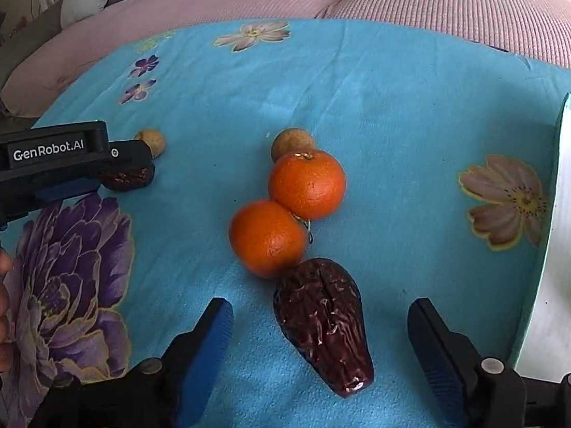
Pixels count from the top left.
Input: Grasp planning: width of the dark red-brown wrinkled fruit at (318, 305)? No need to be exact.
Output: 29 mm.
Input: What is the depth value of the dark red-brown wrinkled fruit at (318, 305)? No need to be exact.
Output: 110 mm.
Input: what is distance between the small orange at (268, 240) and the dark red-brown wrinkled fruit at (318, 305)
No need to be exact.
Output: 35 mm.
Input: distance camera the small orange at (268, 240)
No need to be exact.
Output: 128 mm.
